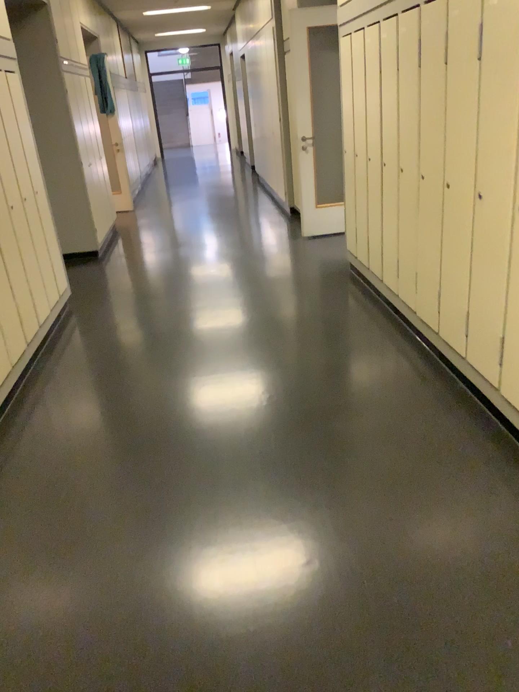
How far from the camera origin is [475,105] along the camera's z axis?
2.31 m

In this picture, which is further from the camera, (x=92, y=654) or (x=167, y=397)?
(x=167, y=397)

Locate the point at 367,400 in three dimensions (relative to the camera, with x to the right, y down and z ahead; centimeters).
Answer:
(54, 31, 287)

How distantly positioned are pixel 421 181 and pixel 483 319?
89 cm

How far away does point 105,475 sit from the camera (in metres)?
2.50

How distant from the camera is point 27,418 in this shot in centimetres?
303

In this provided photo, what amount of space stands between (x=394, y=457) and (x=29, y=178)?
293 cm

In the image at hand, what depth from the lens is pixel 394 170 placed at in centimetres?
340

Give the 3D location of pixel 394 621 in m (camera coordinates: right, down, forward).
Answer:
(0.40, 0.83, 1.69)

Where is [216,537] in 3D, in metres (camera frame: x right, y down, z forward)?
(-0.15, 0.72, 2.07)

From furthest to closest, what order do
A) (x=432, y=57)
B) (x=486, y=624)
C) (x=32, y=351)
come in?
(x=32, y=351)
(x=432, y=57)
(x=486, y=624)

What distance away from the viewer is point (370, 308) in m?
4.02

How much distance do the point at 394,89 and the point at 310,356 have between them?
156 cm

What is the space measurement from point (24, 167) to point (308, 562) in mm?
3086

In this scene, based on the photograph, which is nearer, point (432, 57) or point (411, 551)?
point (411, 551)

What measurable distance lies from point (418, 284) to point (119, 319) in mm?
2212

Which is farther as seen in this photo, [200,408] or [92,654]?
[200,408]

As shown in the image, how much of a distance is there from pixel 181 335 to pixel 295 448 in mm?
1573

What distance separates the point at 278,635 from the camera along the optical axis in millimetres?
1687

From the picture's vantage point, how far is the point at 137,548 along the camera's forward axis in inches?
81.2

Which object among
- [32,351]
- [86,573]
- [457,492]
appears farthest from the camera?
[32,351]

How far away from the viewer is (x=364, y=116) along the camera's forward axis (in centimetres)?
388

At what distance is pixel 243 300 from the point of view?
4398 millimetres
